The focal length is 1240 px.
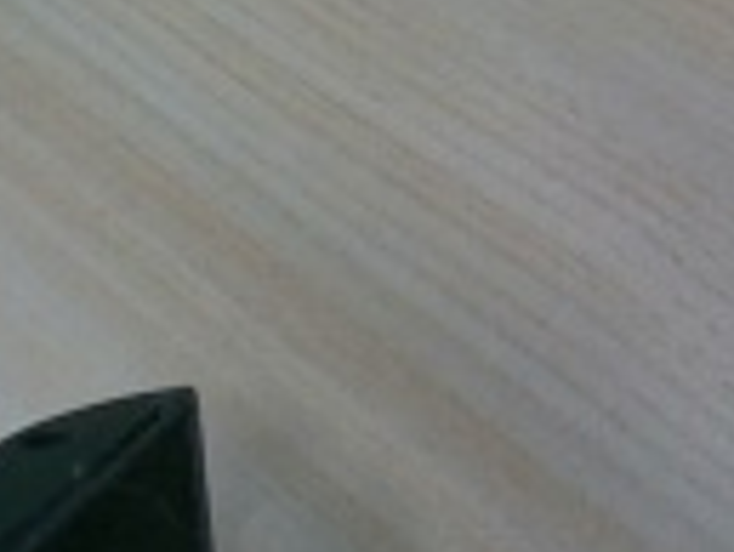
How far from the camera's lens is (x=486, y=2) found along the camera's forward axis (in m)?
0.129

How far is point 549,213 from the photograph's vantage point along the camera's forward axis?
0.115m

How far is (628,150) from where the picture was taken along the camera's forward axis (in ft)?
0.383

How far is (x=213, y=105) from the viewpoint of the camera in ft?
0.426

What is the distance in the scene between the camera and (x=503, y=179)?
0.118 meters

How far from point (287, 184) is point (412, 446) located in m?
0.030

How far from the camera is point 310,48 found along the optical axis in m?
0.131

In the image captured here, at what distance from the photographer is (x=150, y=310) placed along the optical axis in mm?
119

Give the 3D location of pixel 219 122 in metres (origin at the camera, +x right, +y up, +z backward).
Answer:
(-0.013, 0.015, -0.129)

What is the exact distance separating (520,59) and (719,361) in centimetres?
3.9

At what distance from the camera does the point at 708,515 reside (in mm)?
97

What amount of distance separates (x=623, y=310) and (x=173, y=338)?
40 mm

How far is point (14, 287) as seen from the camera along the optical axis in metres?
0.124

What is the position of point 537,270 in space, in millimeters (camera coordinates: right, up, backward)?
(16, 1, -113)

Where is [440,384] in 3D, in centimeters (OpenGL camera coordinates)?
(0.7, -0.9, -10.9)
